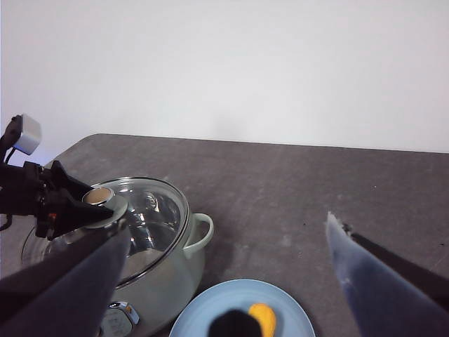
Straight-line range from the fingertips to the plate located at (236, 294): 38.8 centimetres.
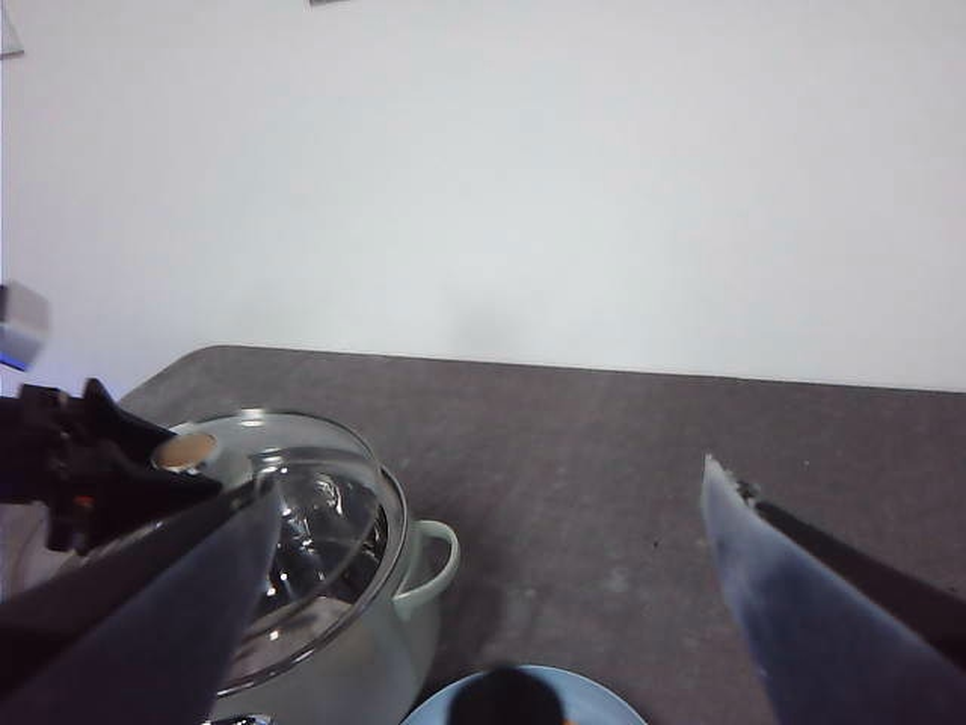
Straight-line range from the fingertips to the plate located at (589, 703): 39.4 centimetres.
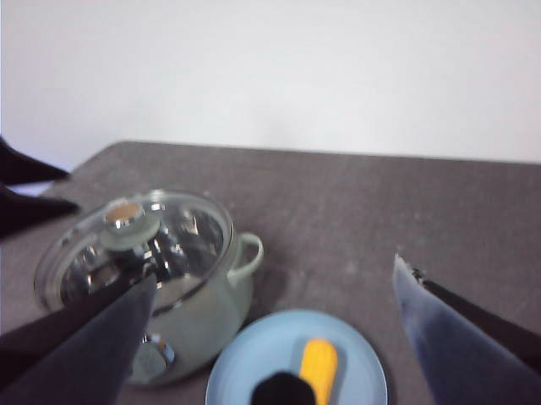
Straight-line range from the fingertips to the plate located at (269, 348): 37.9 centimetres.
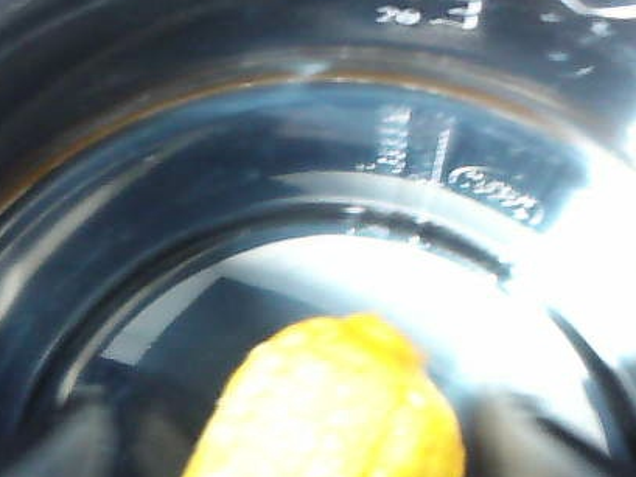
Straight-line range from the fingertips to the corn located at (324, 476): 3.9 centimetres.
